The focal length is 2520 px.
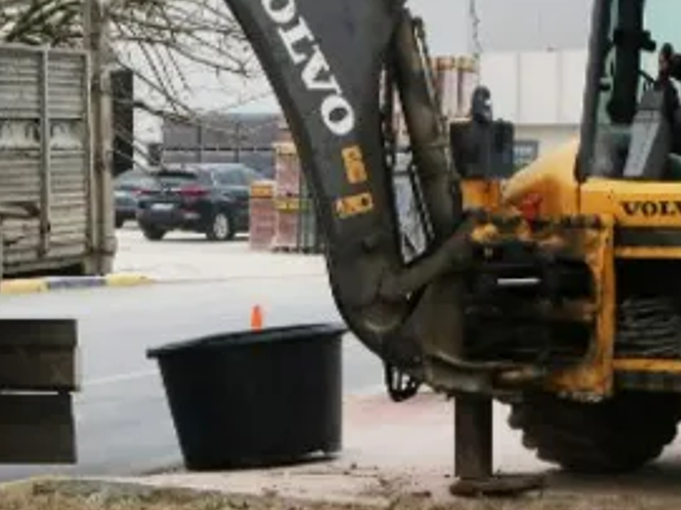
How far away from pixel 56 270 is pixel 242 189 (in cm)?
3518

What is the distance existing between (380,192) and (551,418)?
1970 mm

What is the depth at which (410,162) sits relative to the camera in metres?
11.9

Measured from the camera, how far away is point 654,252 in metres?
11.7

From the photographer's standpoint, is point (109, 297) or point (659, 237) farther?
point (109, 297)

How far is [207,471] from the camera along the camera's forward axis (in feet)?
42.7

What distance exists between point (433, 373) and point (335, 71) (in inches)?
58.6

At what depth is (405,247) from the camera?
12.0 meters

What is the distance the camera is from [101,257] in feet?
42.1

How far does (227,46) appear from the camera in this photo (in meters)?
18.1

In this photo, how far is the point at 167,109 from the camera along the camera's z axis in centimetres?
1830

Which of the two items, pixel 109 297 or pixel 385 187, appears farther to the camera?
pixel 109 297

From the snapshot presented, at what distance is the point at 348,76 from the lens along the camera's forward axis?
11631 millimetres

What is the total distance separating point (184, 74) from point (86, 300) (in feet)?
30.9

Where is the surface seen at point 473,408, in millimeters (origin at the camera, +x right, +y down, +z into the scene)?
(626, 724, 12021)

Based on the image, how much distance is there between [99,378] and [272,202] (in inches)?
958

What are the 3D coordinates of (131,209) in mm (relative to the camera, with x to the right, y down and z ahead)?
(-3991, -867, 48268)

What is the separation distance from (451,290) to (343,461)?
1966 millimetres

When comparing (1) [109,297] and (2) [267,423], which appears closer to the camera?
(2) [267,423]

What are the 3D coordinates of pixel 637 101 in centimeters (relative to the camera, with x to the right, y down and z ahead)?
(144, -75, 1250)

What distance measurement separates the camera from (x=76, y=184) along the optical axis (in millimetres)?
12495
